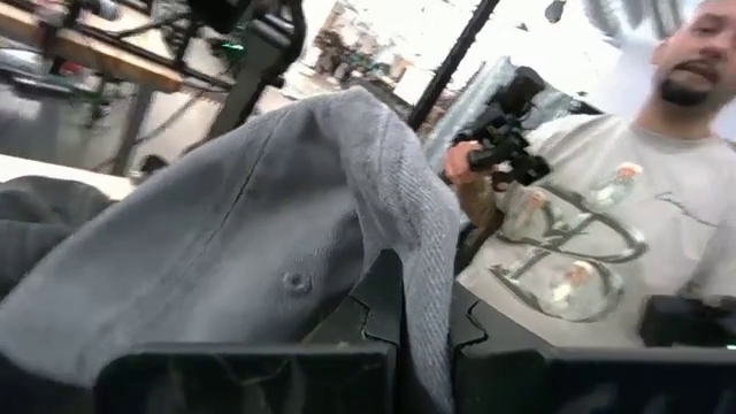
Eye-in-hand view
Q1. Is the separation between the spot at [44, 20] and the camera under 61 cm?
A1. no

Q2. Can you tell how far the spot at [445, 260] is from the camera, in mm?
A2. 84

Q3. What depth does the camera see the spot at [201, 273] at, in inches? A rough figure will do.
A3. 5

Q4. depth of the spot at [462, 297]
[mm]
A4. 75

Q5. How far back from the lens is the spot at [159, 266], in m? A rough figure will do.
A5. 0.13

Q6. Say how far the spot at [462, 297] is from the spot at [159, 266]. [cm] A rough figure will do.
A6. 11

